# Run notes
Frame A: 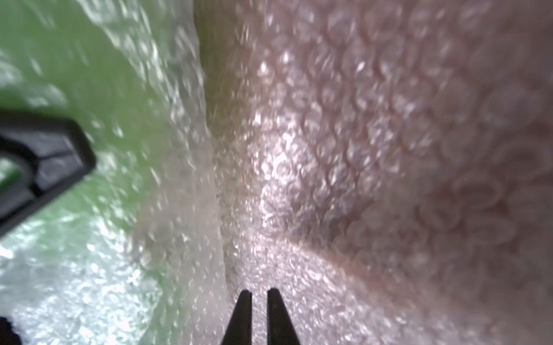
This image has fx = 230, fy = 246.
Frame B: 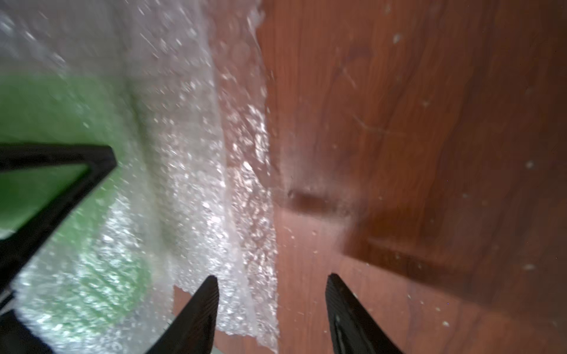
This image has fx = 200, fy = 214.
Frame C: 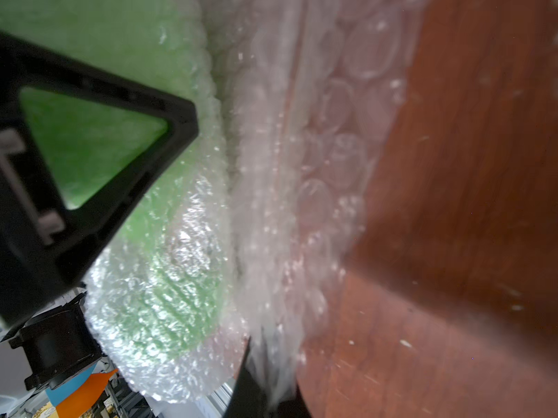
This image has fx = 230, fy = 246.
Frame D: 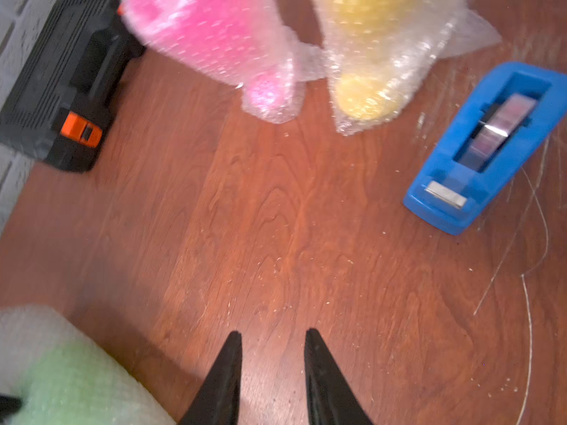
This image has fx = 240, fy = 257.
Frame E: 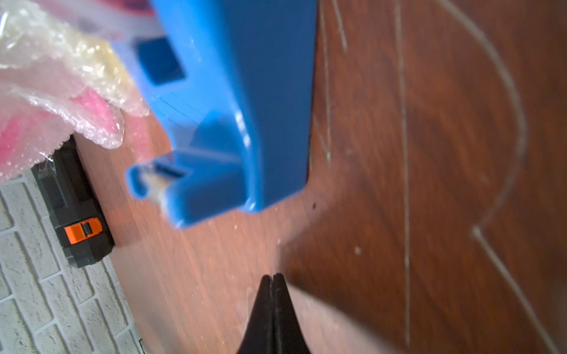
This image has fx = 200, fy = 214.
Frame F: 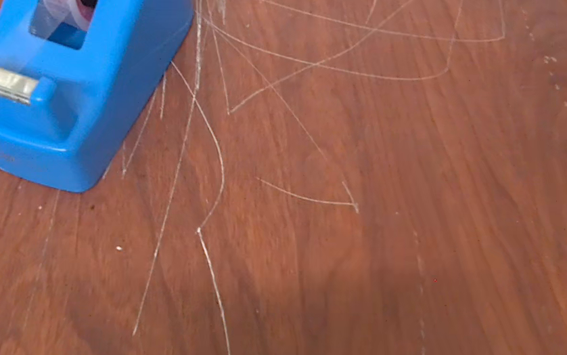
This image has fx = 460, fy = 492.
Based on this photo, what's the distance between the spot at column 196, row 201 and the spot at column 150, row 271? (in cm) about 3 centimetres
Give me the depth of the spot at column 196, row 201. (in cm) about 18 centimetres
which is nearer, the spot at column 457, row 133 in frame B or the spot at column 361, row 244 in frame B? the spot at column 457, row 133 in frame B
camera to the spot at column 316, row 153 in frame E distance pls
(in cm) about 7 centimetres
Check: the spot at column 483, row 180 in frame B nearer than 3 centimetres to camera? no
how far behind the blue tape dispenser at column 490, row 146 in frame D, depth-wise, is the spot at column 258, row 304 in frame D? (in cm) about 8 centimetres
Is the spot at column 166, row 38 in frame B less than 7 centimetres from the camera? no
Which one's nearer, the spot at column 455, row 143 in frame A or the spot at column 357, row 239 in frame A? the spot at column 455, row 143 in frame A
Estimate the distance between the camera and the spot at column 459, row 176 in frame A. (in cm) about 7 centimetres
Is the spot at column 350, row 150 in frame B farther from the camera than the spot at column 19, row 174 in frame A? yes
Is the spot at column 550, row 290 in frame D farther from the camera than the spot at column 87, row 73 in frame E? yes
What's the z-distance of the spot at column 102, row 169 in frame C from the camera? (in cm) about 8 centimetres
